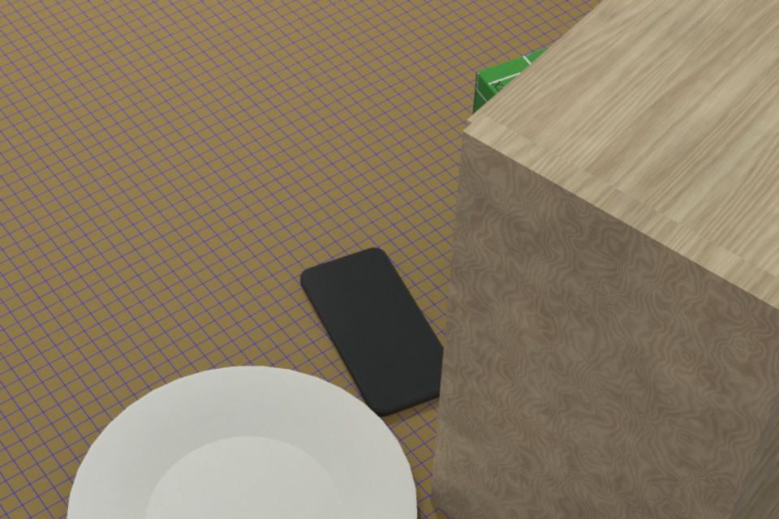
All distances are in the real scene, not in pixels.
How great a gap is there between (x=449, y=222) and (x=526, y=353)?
0.358 meters

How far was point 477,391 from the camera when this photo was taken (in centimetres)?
88.2

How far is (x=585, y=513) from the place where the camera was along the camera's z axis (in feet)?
2.904

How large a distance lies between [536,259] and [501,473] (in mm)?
202

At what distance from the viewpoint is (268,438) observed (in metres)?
1.030

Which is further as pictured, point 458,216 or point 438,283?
point 438,283

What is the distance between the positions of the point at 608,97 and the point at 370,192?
1.466ft

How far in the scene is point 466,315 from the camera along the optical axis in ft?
2.759

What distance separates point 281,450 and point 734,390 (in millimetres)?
388

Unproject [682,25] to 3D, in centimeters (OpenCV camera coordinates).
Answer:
(15.8, -12.6, 80.4)

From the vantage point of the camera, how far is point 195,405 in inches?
40.73

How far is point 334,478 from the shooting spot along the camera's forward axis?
3.311 ft

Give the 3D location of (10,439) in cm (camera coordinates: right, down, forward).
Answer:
(-26.1, 12.4, 102.8)

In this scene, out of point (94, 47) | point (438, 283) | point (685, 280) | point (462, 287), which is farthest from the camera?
point (94, 47)

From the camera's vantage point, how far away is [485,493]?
0.948m

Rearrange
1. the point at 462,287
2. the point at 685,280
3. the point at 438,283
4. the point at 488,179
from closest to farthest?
the point at 685,280, the point at 488,179, the point at 462,287, the point at 438,283

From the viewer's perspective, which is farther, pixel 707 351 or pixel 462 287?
pixel 462 287

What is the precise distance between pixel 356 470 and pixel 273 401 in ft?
0.262

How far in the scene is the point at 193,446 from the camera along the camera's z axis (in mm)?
1023

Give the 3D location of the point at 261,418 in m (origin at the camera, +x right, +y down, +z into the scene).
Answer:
(-0.088, 0.110, 1.035)

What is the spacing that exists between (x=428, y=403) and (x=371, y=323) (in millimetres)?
77

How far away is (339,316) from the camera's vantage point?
109.7 cm

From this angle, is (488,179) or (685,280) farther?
(488,179)
